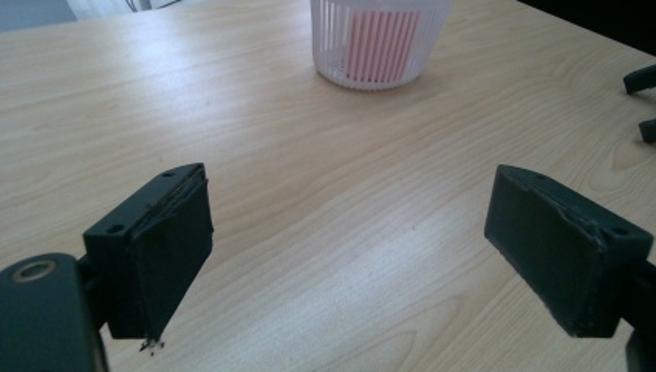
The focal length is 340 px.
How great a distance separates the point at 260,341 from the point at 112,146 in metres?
0.202

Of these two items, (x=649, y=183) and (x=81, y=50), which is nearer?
(x=649, y=183)

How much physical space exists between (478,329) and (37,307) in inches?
8.09

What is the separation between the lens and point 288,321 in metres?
0.190

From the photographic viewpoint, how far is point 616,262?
0.063 meters

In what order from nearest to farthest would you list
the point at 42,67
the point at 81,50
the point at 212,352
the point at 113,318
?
the point at 113,318
the point at 212,352
the point at 42,67
the point at 81,50

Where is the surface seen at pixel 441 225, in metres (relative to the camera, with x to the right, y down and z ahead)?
(0.082, 0.028, 0.242)

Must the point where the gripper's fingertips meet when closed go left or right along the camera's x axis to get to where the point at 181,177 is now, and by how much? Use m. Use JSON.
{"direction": "left", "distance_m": 0.048}

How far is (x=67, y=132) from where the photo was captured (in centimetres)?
27.8

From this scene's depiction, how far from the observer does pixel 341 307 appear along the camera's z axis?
0.648 ft

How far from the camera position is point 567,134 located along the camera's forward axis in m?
0.327

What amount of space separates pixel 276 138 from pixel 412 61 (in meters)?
0.158

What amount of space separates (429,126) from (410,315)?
18.6 centimetres

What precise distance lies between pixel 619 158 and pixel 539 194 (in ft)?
1.044

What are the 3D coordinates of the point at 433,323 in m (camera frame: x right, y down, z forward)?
(0.062, 0.080, 0.196)

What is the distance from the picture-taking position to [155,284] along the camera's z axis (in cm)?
7.1

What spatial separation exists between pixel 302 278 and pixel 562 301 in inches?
6.07

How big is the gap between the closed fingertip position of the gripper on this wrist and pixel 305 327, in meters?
0.112

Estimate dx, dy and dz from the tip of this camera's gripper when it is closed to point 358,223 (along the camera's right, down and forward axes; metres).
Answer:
(0.011, 0.025, 0.127)

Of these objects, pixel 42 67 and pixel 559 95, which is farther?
pixel 559 95

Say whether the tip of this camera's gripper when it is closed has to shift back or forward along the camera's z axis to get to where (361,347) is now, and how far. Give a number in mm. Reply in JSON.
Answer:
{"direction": "forward", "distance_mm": 72}

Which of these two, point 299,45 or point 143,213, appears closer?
point 143,213

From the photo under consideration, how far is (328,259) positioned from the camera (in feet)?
0.714

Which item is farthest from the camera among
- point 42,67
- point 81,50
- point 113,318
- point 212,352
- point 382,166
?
point 81,50

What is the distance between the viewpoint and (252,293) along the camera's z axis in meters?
0.199

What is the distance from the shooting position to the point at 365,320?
19.4 centimetres

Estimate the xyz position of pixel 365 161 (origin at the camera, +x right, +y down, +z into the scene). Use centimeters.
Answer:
(3.1, -2.0, 28.0)
